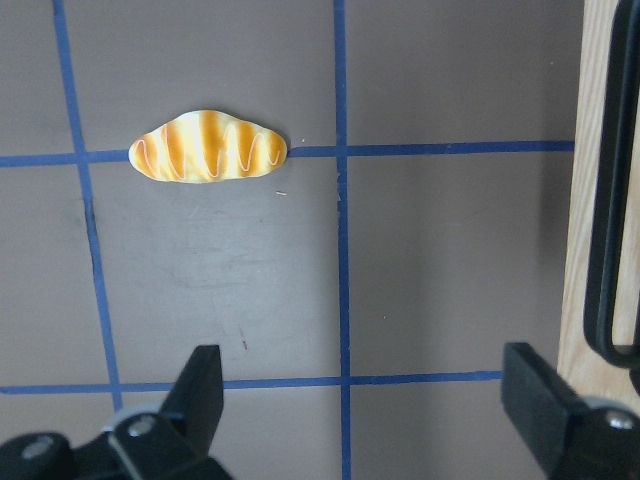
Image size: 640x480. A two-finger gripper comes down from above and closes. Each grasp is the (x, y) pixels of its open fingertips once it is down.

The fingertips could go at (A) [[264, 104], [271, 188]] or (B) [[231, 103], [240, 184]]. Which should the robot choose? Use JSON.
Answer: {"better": "B", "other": "off_balance"}

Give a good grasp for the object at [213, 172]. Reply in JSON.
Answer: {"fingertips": [[204, 99], [217, 191]]}

